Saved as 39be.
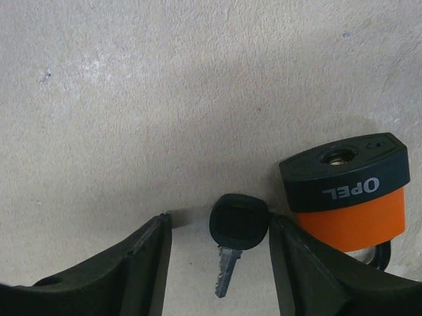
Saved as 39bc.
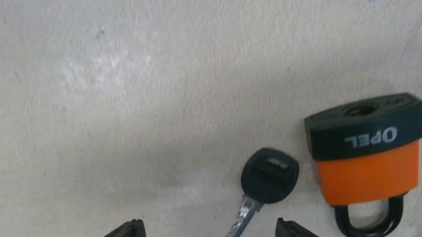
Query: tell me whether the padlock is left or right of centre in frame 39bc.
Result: Right.
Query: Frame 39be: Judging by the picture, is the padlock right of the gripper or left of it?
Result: Right.
